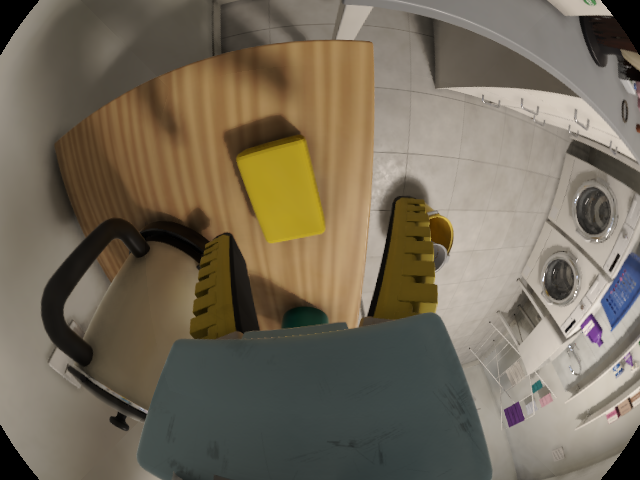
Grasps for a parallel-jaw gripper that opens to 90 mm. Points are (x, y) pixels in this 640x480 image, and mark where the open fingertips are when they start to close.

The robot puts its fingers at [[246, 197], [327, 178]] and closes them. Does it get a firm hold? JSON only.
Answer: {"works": true}

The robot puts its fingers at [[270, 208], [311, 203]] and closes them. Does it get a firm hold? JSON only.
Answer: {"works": false, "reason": "too_narrow"}

